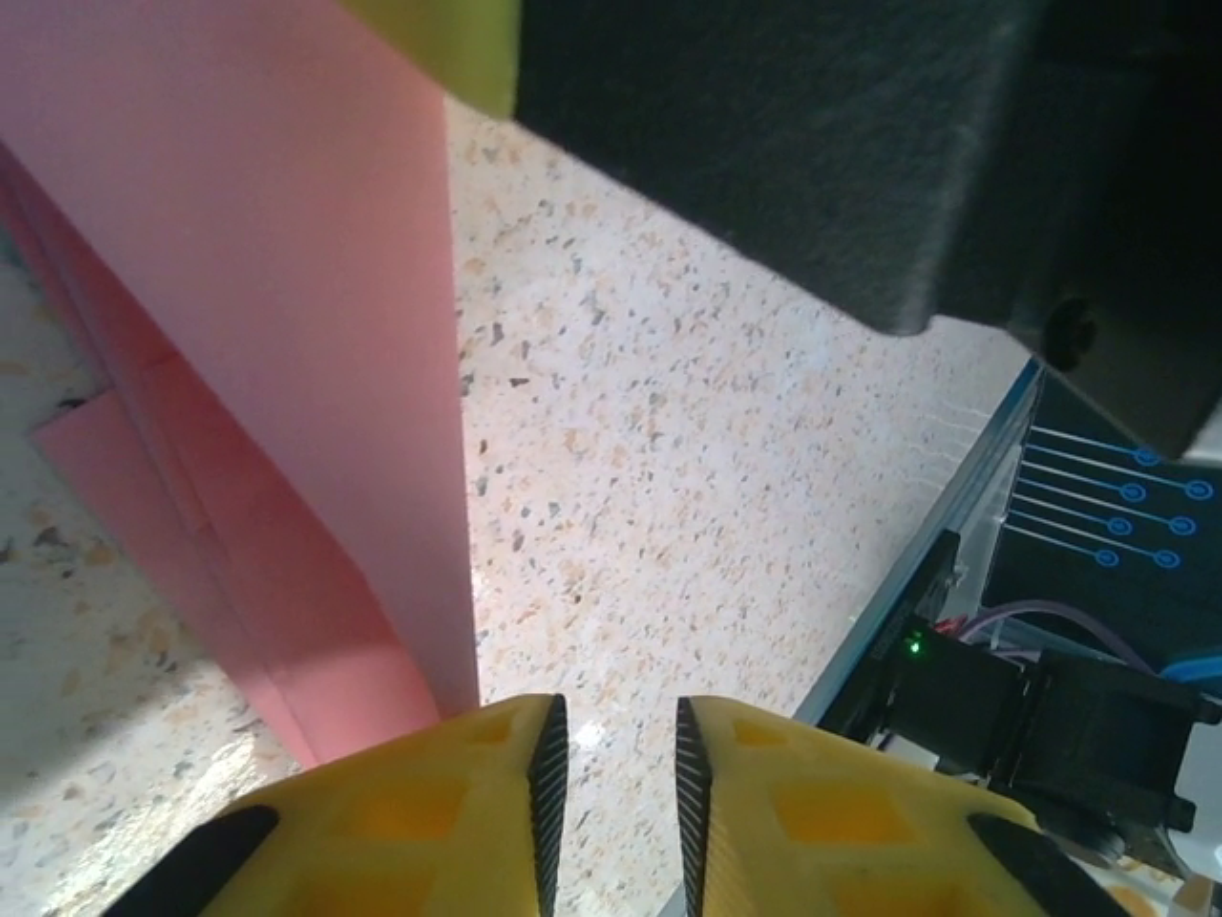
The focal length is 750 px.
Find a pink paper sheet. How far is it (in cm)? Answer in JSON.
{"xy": [243, 151], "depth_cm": 7.8}
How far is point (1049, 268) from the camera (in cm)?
6.2
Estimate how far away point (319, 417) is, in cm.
9.5
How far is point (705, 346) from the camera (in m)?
0.165
